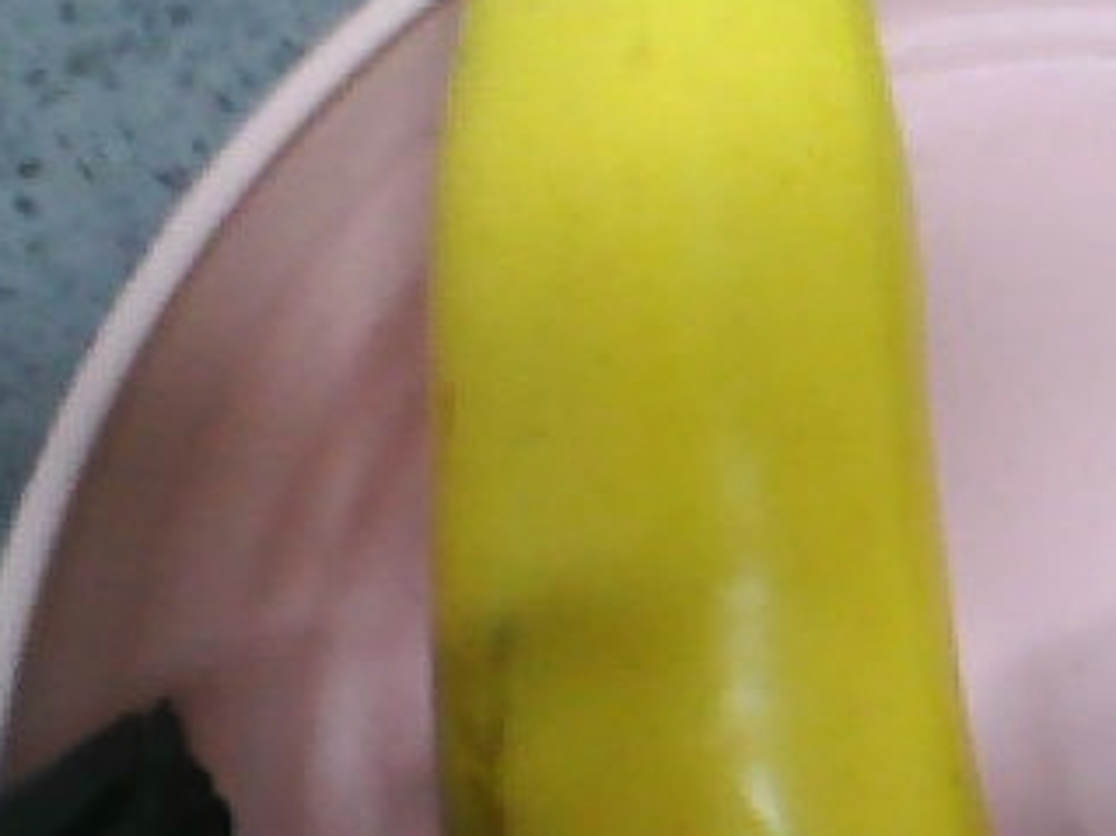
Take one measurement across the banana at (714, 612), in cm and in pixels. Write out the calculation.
Actual size ≈ 3.4 cm
Opposite edges: (440, 683), (938, 555)
Apparent size = √((938 − 440)² + (683 − 555)²) = 514 px
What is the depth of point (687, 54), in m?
0.115
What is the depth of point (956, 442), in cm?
16.3
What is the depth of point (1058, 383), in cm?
16.5
